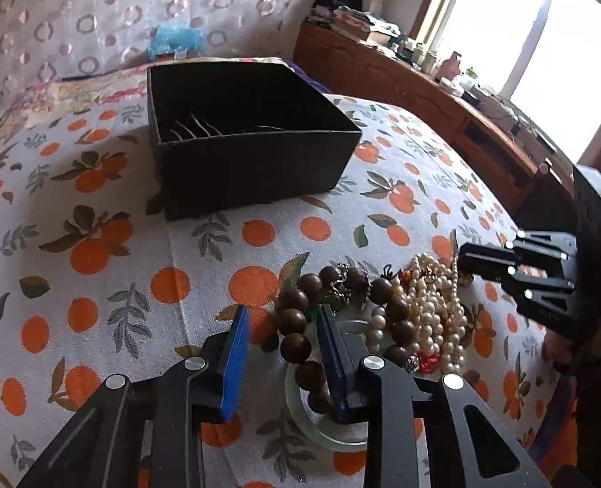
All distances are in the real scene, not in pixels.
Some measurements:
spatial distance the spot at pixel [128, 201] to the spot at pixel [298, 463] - 0.18 m
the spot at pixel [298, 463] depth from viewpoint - 0.09 m
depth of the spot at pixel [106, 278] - 0.11 m
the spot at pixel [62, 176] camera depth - 0.14 m
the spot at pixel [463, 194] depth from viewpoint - 0.29 m
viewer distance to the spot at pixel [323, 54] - 1.59 m
